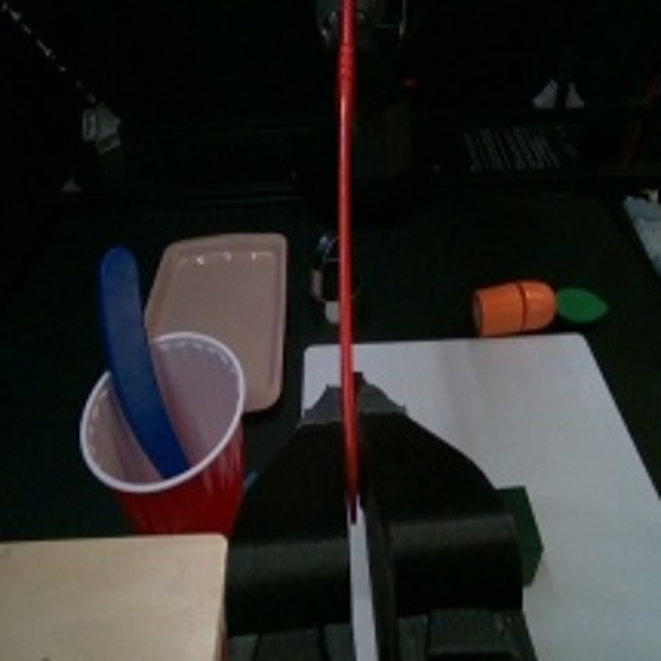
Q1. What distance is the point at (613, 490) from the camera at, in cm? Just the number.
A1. 33.1

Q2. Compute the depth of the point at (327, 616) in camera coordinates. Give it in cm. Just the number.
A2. 7.1

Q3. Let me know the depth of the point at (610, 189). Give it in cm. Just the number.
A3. 59.9

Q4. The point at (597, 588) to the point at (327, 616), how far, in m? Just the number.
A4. 0.290

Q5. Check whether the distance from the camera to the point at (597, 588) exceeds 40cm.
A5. nope

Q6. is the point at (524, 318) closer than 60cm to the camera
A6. yep

